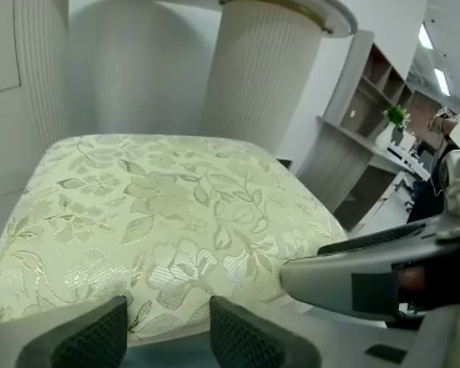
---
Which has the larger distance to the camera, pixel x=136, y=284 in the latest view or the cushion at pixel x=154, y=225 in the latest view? The cushion at pixel x=154, y=225 in the latest view is the farther one.
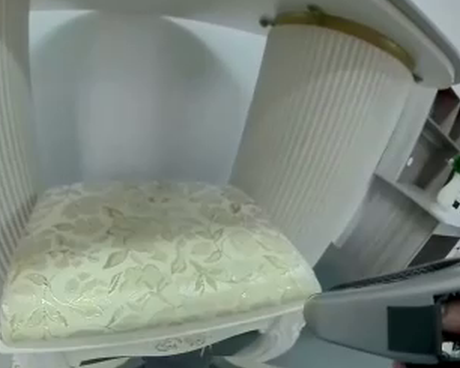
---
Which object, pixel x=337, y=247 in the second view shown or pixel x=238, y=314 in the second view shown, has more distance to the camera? Pixel x=337, y=247 in the second view shown is more distant.
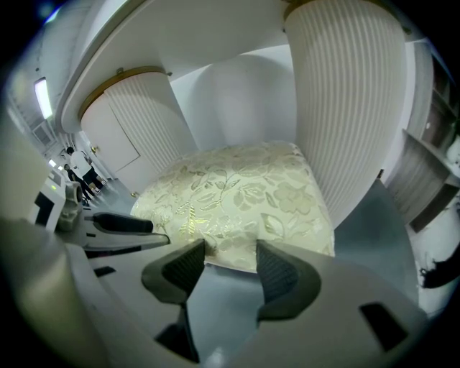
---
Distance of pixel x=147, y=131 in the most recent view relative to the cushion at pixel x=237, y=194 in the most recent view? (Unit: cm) It's about 32.8 centimetres.
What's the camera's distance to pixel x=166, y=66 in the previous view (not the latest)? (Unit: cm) It's roughly 61.9 centimetres from the lens.
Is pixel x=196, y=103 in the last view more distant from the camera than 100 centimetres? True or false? False
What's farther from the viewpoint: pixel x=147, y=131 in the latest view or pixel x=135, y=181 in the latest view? The more distant is pixel x=135, y=181 in the latest view.
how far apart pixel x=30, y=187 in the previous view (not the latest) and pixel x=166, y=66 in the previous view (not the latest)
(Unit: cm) I'd say 49.6 centimetres.
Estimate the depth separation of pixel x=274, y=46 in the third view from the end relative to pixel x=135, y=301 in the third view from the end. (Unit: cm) 38.0 centimetres.
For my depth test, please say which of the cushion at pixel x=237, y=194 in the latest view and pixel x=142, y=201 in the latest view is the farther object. That would be pixel x=142, y=201 in the latest view.
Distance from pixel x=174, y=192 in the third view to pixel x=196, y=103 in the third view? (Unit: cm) That's roughly 60.5 centimetres.
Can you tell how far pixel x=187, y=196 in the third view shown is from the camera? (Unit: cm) Pixel x=187, y=196 in the third view shown sits about 15.0 centimetres away.
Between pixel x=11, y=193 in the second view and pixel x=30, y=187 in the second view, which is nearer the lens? That's pixel x=11, y=193 in the second view.
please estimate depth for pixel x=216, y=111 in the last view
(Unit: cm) It's about 53.6 centimetres away.
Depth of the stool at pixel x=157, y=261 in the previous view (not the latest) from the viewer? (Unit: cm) That's 19.7 centimetres.
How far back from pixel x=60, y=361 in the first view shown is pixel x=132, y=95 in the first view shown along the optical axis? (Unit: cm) Roughly 59.6 centimetres.
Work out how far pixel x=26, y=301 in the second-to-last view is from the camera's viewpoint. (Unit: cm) Pixel x=26, y=301 in the second-to-last view sits about 12.1 centimetres away.
